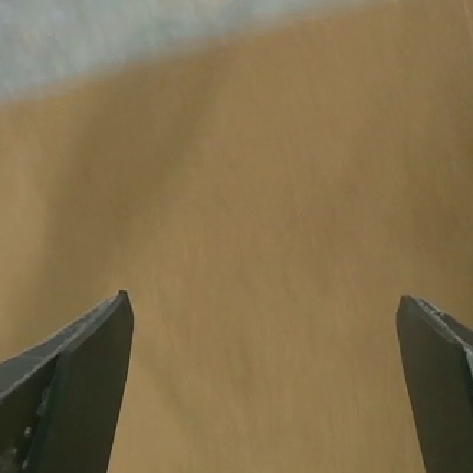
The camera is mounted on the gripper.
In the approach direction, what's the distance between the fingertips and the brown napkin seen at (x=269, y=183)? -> 21.1 centimetres
